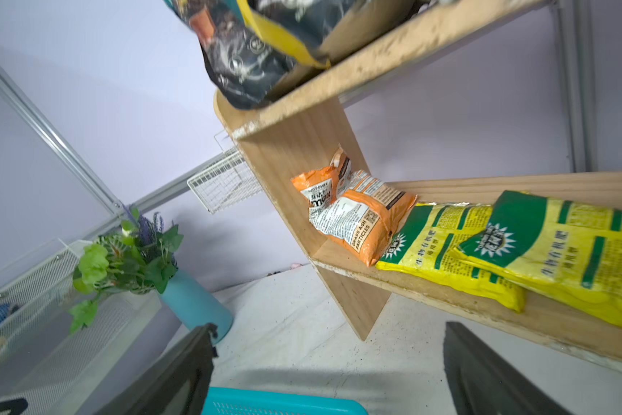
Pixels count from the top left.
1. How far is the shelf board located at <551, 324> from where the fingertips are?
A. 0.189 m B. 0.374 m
A
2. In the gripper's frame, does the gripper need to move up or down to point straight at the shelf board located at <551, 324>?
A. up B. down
B
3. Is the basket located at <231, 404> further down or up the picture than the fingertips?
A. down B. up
A
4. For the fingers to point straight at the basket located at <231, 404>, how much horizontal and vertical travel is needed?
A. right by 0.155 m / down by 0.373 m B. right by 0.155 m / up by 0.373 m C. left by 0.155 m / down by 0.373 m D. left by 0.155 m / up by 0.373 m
C
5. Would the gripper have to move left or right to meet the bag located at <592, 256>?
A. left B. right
B
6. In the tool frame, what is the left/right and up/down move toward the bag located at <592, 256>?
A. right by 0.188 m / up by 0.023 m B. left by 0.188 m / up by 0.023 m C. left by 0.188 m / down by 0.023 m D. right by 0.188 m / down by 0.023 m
D
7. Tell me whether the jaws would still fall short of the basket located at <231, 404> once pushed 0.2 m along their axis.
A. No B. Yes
A
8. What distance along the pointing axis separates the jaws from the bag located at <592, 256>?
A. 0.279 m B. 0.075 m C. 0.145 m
B
